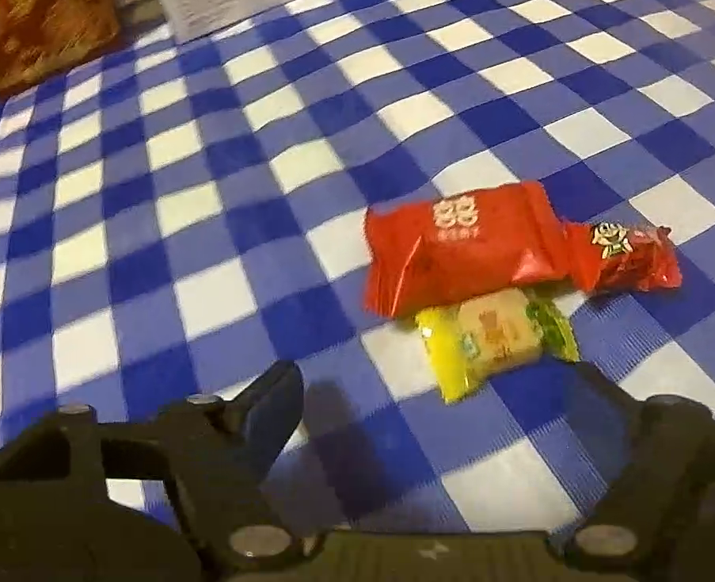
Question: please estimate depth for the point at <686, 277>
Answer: 17 cm

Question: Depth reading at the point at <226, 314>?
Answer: 21 cm

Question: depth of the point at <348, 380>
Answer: 18 cm

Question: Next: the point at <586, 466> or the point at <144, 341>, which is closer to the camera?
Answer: The point at <586, 466>

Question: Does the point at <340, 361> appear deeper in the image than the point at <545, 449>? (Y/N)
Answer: Y

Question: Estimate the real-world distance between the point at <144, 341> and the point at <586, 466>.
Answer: 15 cm

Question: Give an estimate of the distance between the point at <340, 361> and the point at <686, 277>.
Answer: 12 cm

